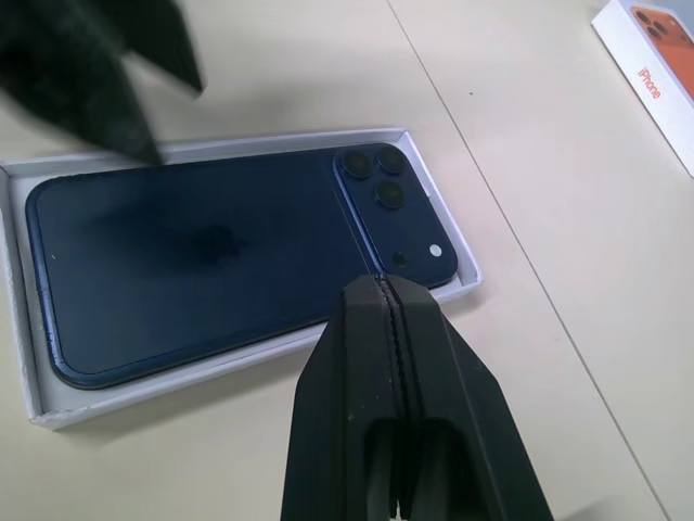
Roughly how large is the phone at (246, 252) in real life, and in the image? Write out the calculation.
Real size ≈ 16.8 cm
Endpoints: (38, 290), (437, 219)
Size in the image = √((437 − 38)² + (290 − 219)²) = 405 px
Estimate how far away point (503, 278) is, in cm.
23.6
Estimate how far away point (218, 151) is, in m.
0.194
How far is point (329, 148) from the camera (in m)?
0.212
